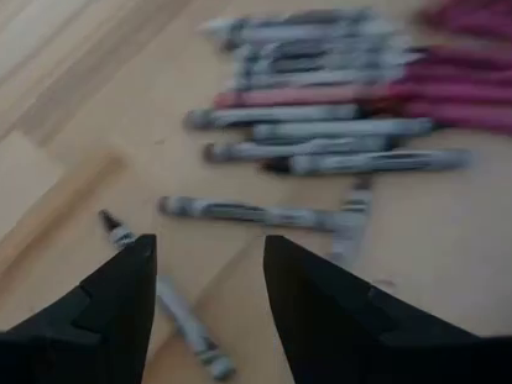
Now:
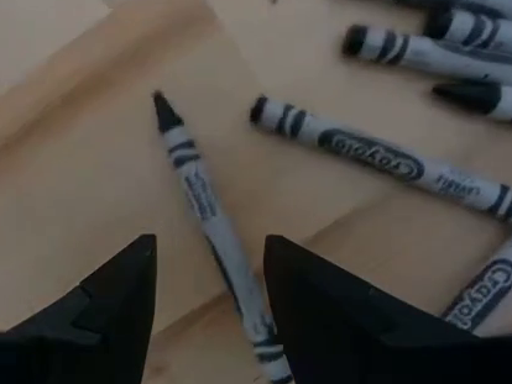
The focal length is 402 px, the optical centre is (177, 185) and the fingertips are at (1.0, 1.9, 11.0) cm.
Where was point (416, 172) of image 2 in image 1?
[265, 215]
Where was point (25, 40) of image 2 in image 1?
[14, 200]
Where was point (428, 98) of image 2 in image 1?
[259, 172]
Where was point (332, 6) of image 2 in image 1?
[193, 138]
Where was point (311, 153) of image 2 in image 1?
[202, 221]
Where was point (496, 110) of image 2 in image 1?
[294, 169]
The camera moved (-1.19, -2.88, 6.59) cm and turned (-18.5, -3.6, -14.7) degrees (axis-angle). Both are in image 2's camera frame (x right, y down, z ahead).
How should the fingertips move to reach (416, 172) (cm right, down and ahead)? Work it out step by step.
Match in image 1: (265, 215)
Lens distortion: small
Without the rotation = (265, 215) rotated by (18.5, 3.6, 14.7) degrees = (300, 110)
Shift in x = 300 − 416 = -116 px
Pixels from centre = 300 − 177 = 123 px
Depth = (focal length × move right − pixels from centre × move ahead) / shift = (402 × (-1.19) − 123 × 6.59) / (-116) = (-478.38 − 810.57) / (-116) = -1288.95 / (-116) = 11.1 cm
Right of the camera = (x − centre x) × depth / focal length = (416 − 177) × 11.1 / 402 = 6.6 cm
Down from the camera = (y − centre y) × depth / focal length = (172 − 185) × 11.1 / 402 = -0.4 cm
Offset = (right, down, depth) − fingertips = (6.6, -0.4, 11.1) − (1.0, 1.9, 11.0) = (5.6, -2.3, 0.1) cm
If I closed now, would that point be between the fingertips? no
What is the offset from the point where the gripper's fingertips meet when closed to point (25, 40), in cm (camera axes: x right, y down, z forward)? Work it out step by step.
Match in image 1: (14, 200)
Lens distortion: small
Without the rotation = (14, 200) rotated by (18.5, 3.6, 14.7) degrees = (53, 28)
Shift in x = 53 − 25 = 28 px
Pixels from centre = 53 − 177 = -124 px
Depth = (focal length × move right − pixels from centre × move ahead) / shift = (402 × (-1.19) − (-124) × 6.59) / 28 = (-478.38 − (-817.16)) / 28 = 338.78 / 28 = 12.1 cm
Right of the camera = (x − centre x) × depth / focal length = (25 − 177) × 12.1 / 402 = -4.6 cm
Down from the camera = (y − centre y) × depth / focal length = (40 − 185) × 12.1 / 402 = -4.4 cm
Offset = (right, down, depth) − fingertips = (-4.6, -4.4, 12.1) − (1.0, 1.9, 11.0) = (-5.6, -6.3, 1.1) cm
If I closed now, would that point be between the fingertips? no
